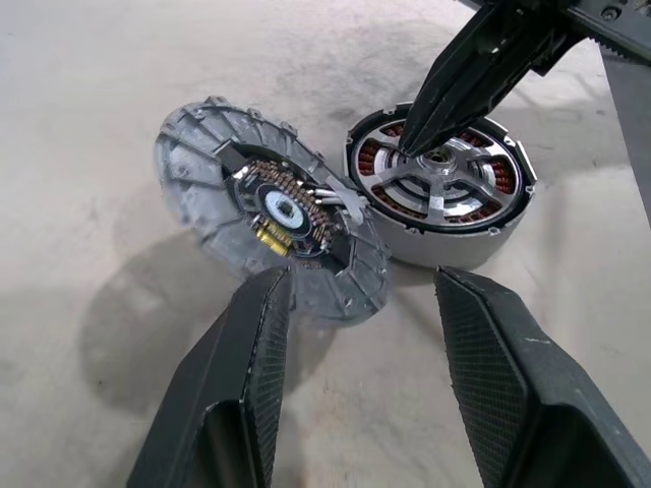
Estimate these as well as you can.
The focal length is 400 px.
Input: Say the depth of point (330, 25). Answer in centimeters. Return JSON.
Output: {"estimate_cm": 31.8}
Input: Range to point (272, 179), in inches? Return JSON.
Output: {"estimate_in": 5.8}
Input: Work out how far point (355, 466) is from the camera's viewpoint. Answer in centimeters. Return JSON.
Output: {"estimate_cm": 13.2}
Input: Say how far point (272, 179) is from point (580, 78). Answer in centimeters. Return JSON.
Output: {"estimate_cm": 26.9}
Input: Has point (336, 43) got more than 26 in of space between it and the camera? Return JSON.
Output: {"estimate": false}
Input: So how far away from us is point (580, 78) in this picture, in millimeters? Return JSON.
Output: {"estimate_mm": 290}
